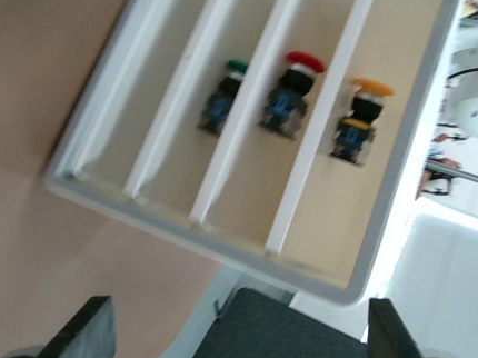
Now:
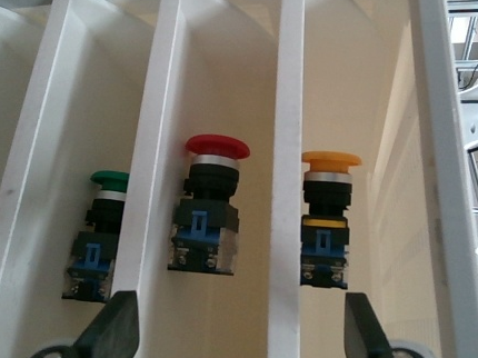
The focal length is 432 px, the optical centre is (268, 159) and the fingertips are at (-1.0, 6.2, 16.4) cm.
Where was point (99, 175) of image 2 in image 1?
[232, 62]
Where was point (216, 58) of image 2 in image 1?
[322, 3]
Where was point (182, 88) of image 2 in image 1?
[293, 20]
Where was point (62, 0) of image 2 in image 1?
out of view
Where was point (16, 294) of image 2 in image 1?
[175, 119]
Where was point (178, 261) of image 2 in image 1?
[264, 122]
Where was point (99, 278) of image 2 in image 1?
[218, 121]
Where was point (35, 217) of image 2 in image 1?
[194, 78]
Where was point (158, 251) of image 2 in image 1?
[254, 111]
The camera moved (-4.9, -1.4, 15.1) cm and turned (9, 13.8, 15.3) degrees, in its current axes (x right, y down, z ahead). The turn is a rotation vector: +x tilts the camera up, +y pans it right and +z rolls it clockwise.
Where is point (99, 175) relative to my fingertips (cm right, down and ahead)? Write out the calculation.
Same point in image 1: (232, 62)
Lens distortion: small
Corrected for the turn = (232, 62) rotated by (-9, -13.8, -15.3) degrees = (109, 155)
Disparity in y = 155 - 175 = -20 px
Pixels from centre = 155 - 159 = -4 px
Depth = (focal length × move down - pixels from centre × move ahead) / disparity = (432 × (-1.4) - (-4) × 15.1) / (-20) = (-604.8 - (-60.4)) / (-20) = -544.4 / (-20) = 27.2 cm
Right of the camera = (x - centre x) × depth / focal length = (99 - 268) × 27.2 / 432 = -10.6 cm
Down from the camera = (y - centre y) × depth / focal length = (175 - 159) × 27.2 / 432 = 1.0 cm
From the fingertips = (right, down, depth) - fingertips = (-10.6, 1.0, 27.2) - (-1.0, 6.2, 16.4) = (-9.6, -5.2, 10.8) cm
Is that point where the fingertips would close? no
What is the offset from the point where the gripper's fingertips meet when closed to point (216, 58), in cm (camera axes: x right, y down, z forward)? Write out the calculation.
Same point in image 1: (322, 3)
Lens distortion: small
Corrected for the turn = (322, 3) rotated by (-9, -13.8, -15.3) degrees = (185, 80)
Disparity in x = 185 - 216 = -31 px
Pixels from centre = 185 - 268 = -83 px
Depth = (focal length × move right - pixels from centre × move ahead) / disparity = (432 × (-4.9) - (-83) × 15.1) / (-31) = (-2116.8 - (-1253.3)) / (-31) = -863.5 / (-31) = 27.9 cm
Right of the camera = (x - centre x) × depth / focal length = (216 - 268) × 27.9 / 432 = -3.4 cm
Down from the camera = (y - centre y) × depth / focal length = (58 - 159) × 27.9 / 432 = -6.5 cm
From the fingertips = (right, down, depth) - fingertips = (-3.4, -6.5, 27.9) - (-1.0, 6.2, 16.4) = (-2.4, -12.7, 11.5) cm
Is that point where the fingertips would close? no
